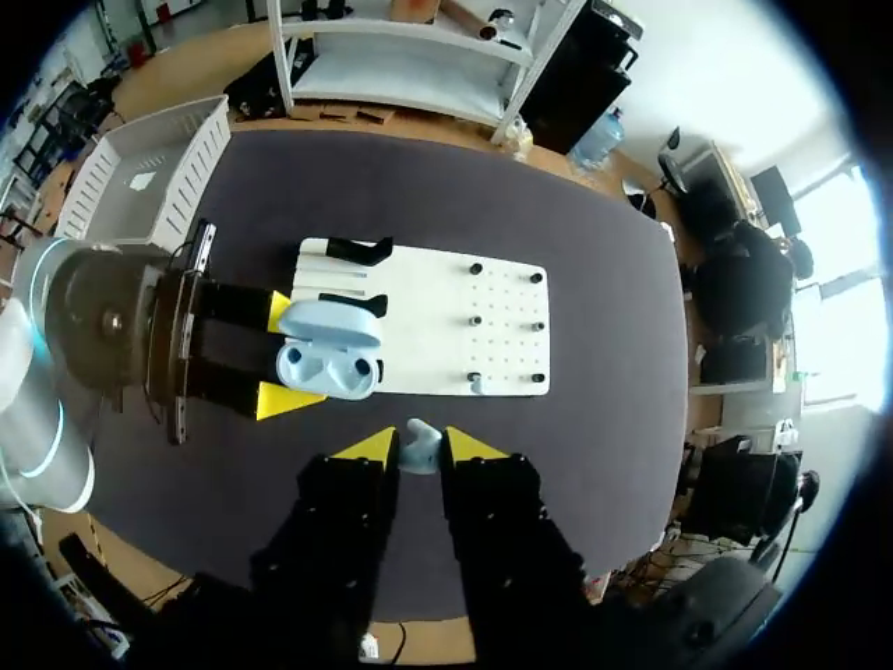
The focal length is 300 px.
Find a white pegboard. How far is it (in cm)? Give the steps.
Pixel: (433, 345)
Endpoints: (415, 393), (428, 250)
Size in the image = √((428 - 415)² + (393 - 250)²) = 144 px
Actual size ≈ 15.8 cm
Distance from the camera = focal length × actual size / size in the image = 300 × 15.8 / 144 = 32.9 cm
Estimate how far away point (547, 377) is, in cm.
33.0
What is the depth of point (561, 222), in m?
0.39
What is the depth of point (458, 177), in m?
0.36
